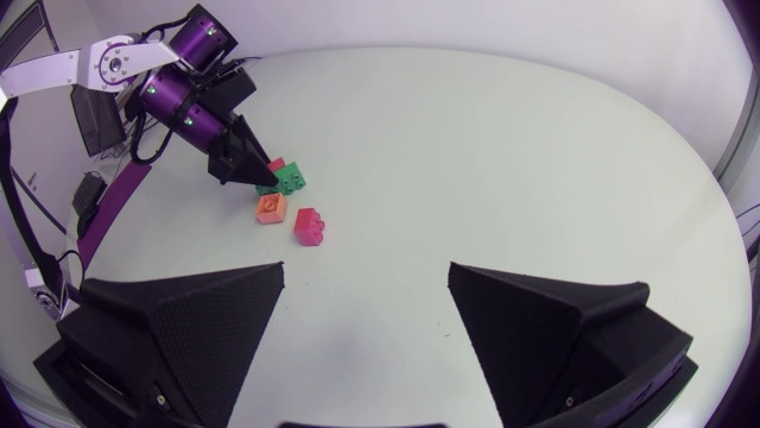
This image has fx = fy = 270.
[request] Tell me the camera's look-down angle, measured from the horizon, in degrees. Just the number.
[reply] 53
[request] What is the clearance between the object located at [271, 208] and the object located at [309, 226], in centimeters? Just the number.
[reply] 3.8
